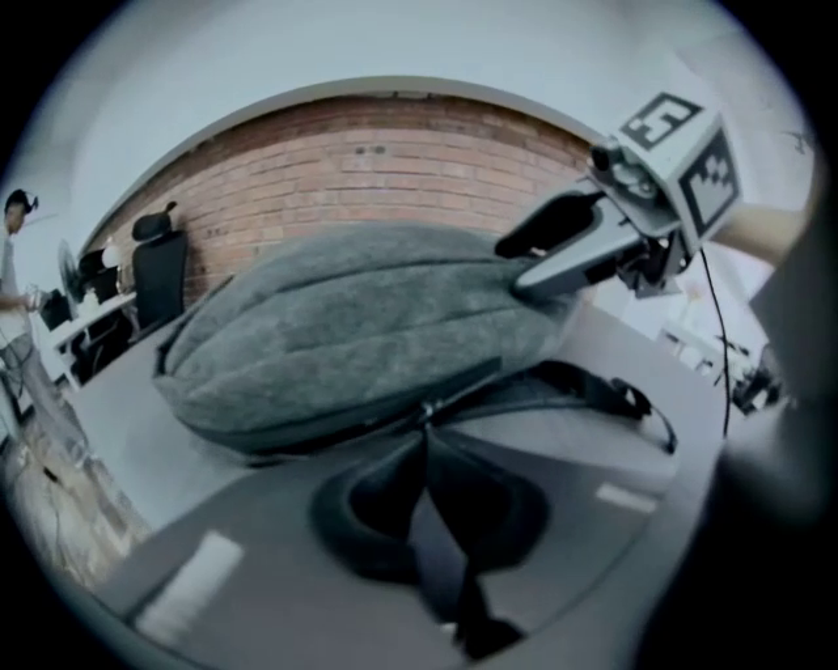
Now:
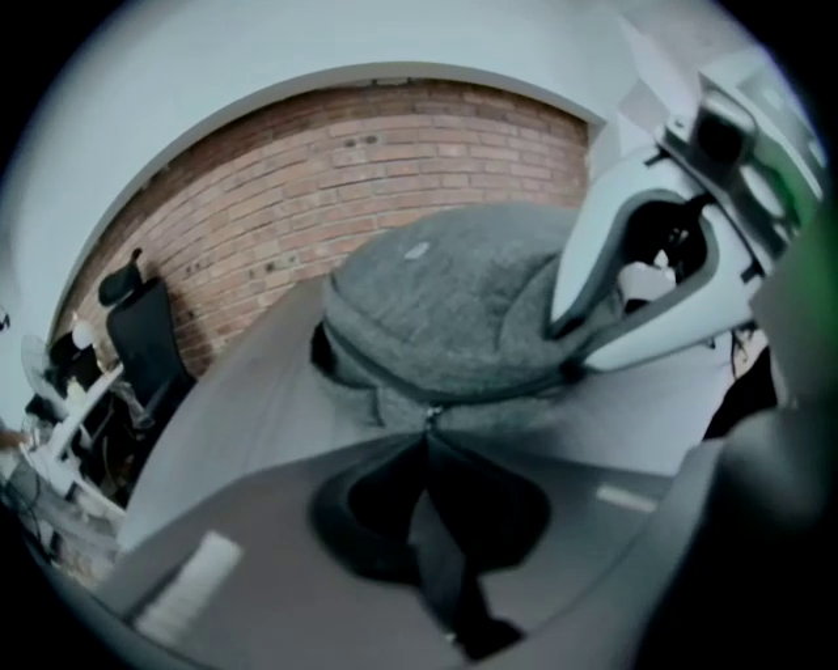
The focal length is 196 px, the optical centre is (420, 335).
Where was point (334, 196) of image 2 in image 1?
[336, 198]
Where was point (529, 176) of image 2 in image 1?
hidden
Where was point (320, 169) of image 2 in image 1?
[329, 171]
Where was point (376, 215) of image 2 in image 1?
[370, 222]
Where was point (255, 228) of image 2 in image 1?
[268, 212]
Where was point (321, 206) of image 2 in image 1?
[324, 204]
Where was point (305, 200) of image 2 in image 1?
[311, 197]
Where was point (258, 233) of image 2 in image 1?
[269, 217]
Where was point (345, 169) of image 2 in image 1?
[350, 174]
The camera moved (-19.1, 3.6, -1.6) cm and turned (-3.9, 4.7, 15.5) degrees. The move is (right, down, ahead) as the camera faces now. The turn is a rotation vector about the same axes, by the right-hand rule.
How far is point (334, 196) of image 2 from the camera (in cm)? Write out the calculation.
Match in image 1: (336, 198)
Lens distortion: too large to triangulate
Depth by eye ≈ 55.7 cm
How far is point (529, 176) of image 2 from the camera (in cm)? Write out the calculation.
Match in image 1: hidden, so can't triangulate
Depth by eye ≈ 63.1 cm
